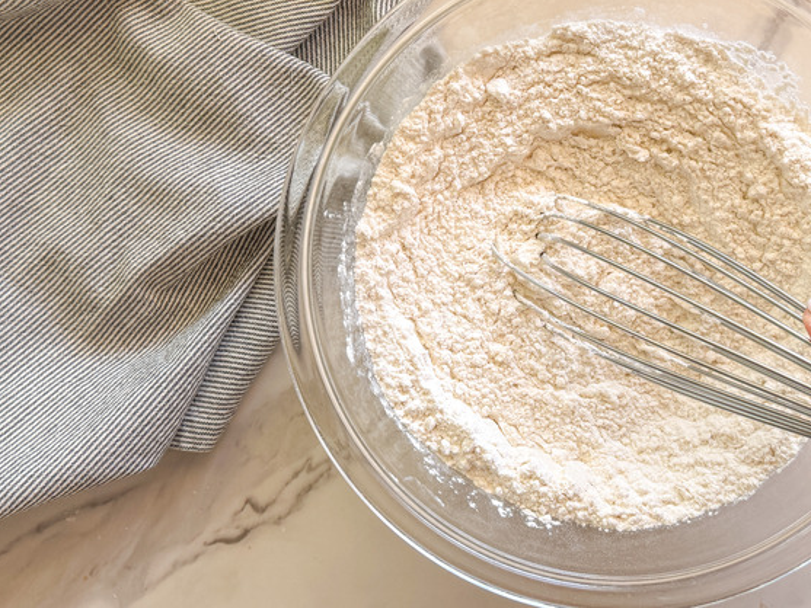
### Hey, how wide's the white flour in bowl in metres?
0.193

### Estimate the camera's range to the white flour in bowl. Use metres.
0.408

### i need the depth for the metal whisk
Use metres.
0.399

